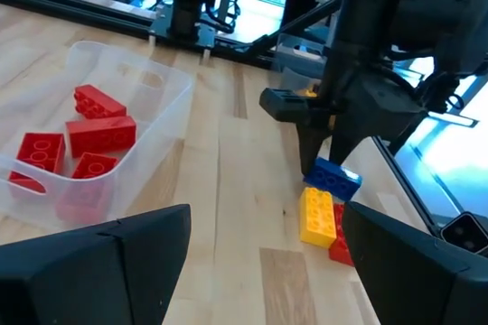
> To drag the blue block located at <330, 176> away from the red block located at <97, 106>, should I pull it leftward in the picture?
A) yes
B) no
B
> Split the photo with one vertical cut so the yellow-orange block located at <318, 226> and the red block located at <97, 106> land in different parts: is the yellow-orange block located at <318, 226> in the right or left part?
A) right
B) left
A
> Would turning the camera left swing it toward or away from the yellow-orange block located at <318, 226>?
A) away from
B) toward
A
